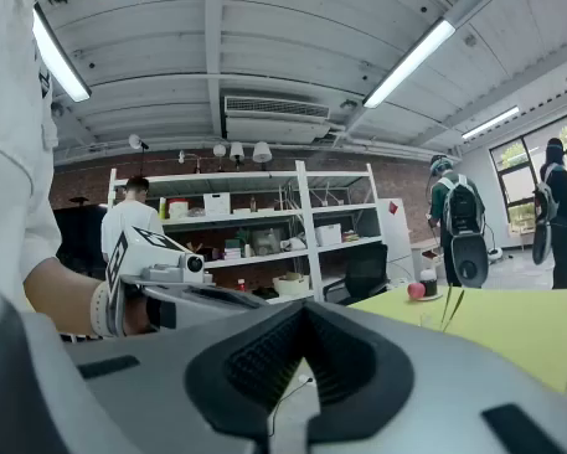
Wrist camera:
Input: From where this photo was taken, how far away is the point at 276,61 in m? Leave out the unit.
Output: 1.44
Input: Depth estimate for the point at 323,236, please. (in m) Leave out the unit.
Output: 1.92
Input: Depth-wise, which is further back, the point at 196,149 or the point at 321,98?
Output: point at 196,149
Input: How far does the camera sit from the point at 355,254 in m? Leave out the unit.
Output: 1.93
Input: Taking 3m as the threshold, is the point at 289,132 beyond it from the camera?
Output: nope
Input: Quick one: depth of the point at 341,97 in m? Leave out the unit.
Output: 1.95
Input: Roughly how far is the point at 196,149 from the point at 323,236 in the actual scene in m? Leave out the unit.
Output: 2.05
